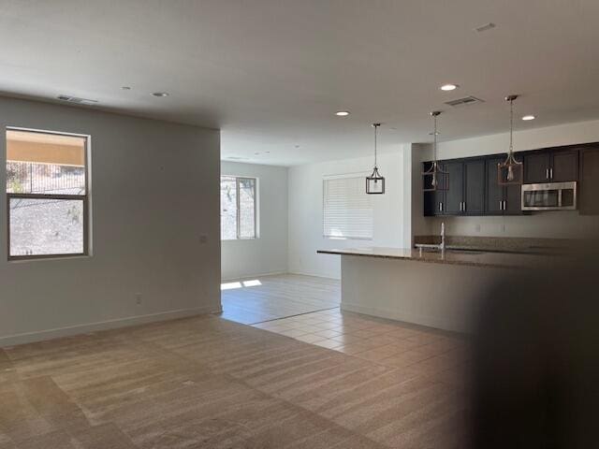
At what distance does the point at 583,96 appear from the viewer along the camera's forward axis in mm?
4566

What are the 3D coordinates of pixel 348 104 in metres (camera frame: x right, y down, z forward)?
(0.54, -1.32, 4.89)

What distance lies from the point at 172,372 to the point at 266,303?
3150 millimetres

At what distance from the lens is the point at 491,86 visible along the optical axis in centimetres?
420

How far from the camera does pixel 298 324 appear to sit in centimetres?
557

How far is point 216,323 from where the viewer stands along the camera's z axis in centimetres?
561

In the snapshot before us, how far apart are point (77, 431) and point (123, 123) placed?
3695 millimetres

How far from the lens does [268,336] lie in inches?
196

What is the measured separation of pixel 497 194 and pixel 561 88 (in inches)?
99.3

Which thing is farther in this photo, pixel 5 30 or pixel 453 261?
pixel 453 261

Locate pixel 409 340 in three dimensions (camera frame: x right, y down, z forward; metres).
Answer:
(1.18, 1.25, 4.79)

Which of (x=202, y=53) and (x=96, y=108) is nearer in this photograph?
(x=202, y=53)

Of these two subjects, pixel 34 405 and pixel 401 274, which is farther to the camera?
pixel 401 274

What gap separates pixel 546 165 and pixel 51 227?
20.7 feet

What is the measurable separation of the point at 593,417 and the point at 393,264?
5527 mm

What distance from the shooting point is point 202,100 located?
470 cm

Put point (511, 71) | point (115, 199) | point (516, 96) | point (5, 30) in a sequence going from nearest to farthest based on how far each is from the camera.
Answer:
point (5, 30) < point (511, 71) < point (516, 96) < point (115, 199)

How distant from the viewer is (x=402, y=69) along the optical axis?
12.3 ft

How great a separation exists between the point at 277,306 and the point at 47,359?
323cm

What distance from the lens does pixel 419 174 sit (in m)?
7.47

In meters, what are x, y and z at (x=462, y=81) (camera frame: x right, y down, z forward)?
(1.49, -1.30, 4.08)

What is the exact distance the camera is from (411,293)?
5605 mm

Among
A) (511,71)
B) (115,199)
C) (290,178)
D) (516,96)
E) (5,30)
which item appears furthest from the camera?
(290,178)
